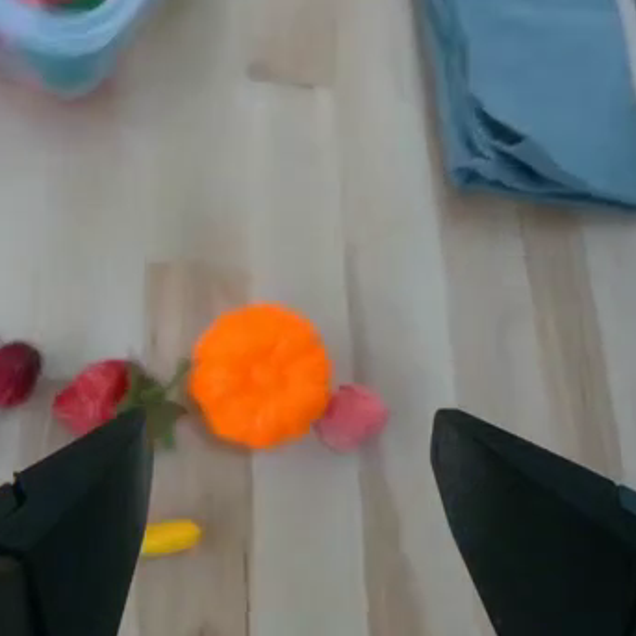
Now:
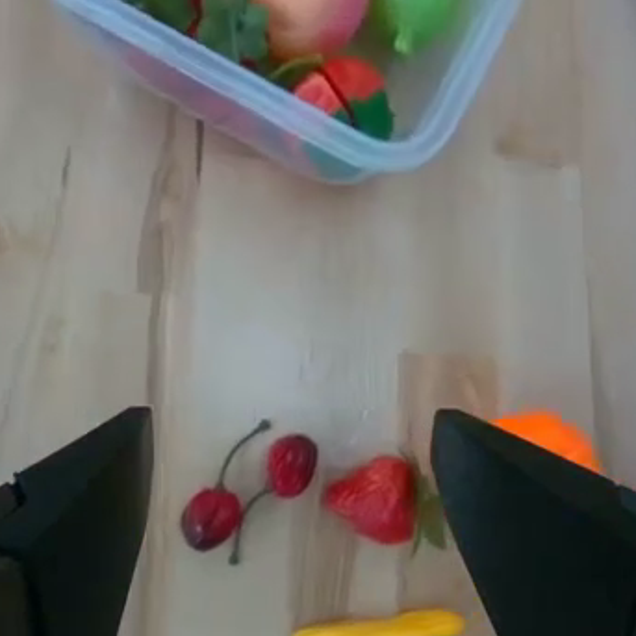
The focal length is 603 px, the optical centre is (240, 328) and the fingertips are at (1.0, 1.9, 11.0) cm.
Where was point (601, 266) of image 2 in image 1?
[355, 179]
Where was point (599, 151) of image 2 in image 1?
[354, 74]
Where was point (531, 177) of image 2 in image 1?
[285, 98]
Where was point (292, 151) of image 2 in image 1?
[7, 52]
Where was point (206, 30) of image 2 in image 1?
out of view
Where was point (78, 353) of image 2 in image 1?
out of view
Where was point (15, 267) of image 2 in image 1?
out of view
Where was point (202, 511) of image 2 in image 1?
out of view
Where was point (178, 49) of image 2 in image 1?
out of view
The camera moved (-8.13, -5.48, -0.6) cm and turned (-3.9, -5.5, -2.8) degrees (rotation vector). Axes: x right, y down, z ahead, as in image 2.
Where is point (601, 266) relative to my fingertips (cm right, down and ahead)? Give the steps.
In image 1: (355, 179)
Lens distortion: small
Corrected for the turn = (355, 179) rotated by (3.9, 5.5, 2.8) degrees = (428, 138)
Parallax in x = 428 − 601 = -173 px
Pixels from centre = 428 − 240 = 188 px
Depth = (focal length × move right − pixels from centre × move ahead) / parallax = (603 × (-8.13) − 188 × (-0.6)) / (-173) = (-4902.39 − (-112.8)) / (-173) = -4789.59 / (-173) = 27.7 cm
Right of the camera ≈ 16.8 cm
Down from the camera ≈ -2.9 cm
From the fingertips = (right, down, depth) − fingertips = (16.8, -2.9, 27.7) − (1.0, 1.9, 11.0) = (15.8, -4.8, 16.7) cm
Would closing now pinch that exact spot? no
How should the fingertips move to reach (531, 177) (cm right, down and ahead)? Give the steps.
In image 1: (285, 98)
Lens distortion: small
Corrected for the turn = (285, 98) rotated by (3.9, 5.5, 2.8) degrees = (359, 50)
Parallax in x = 359 − 531 = -172 px
Pixels from centre = 359 − 240 = 119 px
Depth = (focal length × move right − pixels from centre × move ahead) / parallax = (603 × (-8.13) − 119 × (-0.6)) / (-172) = (-4902.39 − (-71.4)) / (-172) = -4830.99 / (-172) = 28.1 cm
Right of the camera ≈ 13.7 cm
Down from the camera ≈ -7.1 cm
From the fingertips = (right, down, depth) − fingertips = (13.7, -7.1, 28.1) − (1.0, 1.9, 11.0) = (12.7, -9.0, 17.1) cm
Would closing now pinch that exact spot? no
